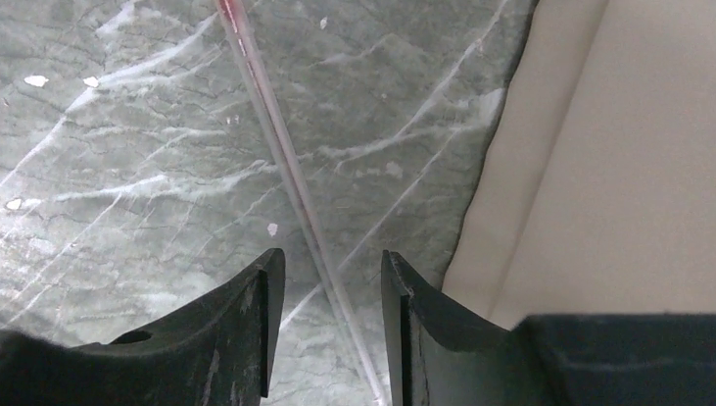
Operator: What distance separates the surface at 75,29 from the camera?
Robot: 11.5 centimeters
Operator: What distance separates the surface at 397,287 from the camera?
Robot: 10.7 centimeters
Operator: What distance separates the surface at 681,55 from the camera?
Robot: 11.8 centimeters
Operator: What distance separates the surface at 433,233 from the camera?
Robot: 19.3 centimeters
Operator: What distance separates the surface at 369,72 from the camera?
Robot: 15.6 centimeters
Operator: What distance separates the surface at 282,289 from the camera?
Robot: 15.8 centimeters
